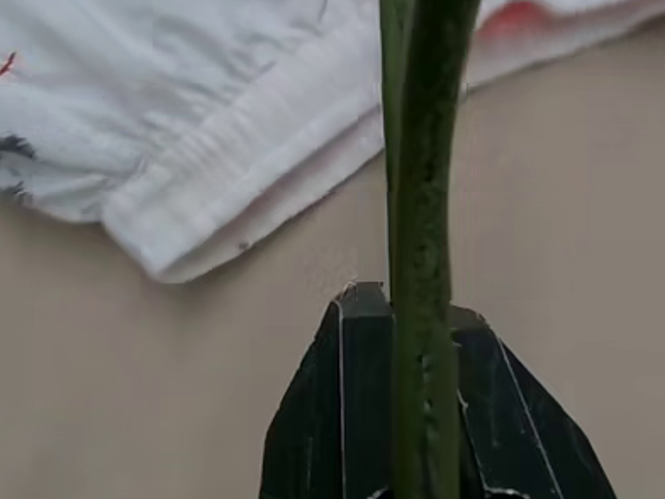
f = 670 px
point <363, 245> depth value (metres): 0.194
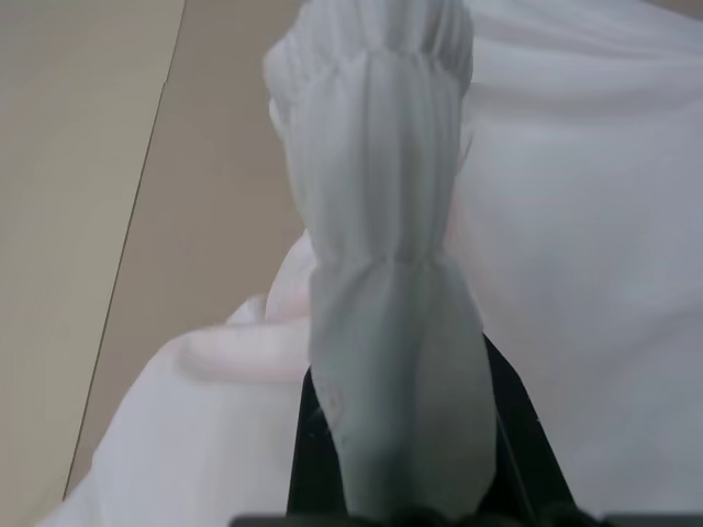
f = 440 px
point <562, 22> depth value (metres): 0.222
